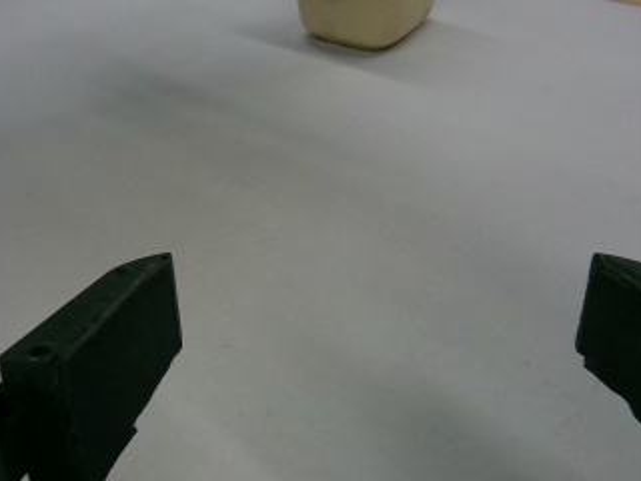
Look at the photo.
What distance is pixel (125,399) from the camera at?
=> Around 7.2 centimetres.
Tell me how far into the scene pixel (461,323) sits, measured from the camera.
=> Around 15.4 centimetres.
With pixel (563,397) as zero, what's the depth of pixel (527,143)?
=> Around 8.6 centimetres.
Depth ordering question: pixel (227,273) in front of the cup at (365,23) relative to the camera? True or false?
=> True.
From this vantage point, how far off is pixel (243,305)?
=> Around 16.9 centimetres.
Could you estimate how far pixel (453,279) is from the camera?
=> Around 16.7 centimetres.
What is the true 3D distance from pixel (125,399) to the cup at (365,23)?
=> Around 27.6 centimetres.
